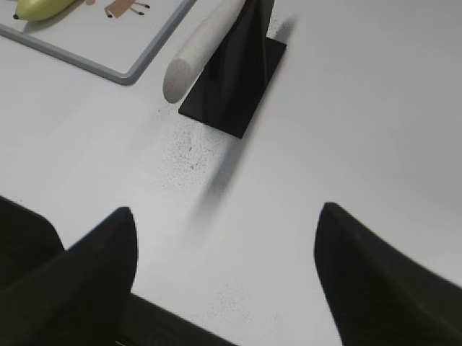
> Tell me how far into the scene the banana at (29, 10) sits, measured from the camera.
40.3 centimetres
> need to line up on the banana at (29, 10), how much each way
21.8 centimetres left, 6.0 centimetres up
